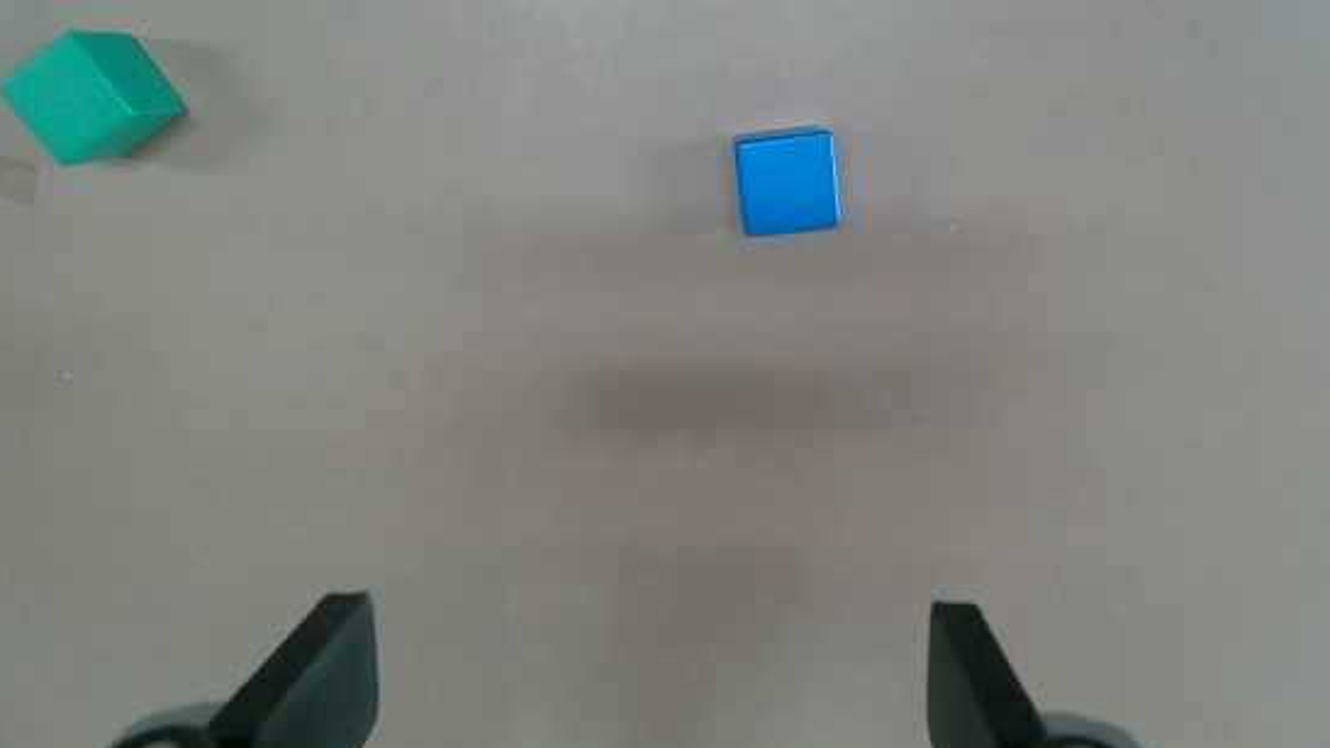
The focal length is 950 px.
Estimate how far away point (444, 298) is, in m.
0.54
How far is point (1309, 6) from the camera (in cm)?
51.2
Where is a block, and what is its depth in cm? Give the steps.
Position in the image: (91, 96)
Edge pixels: (39, 138), (147, 55)
Apparent span = sqrt((147 - 39)^2 + (138 - 55)^2) = 136 px
True span: about 6.7 cm
Depth = focal length * true span / apparent span = 950 * 6.7 / 136 = 46.8 cm
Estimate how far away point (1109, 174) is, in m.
0.53
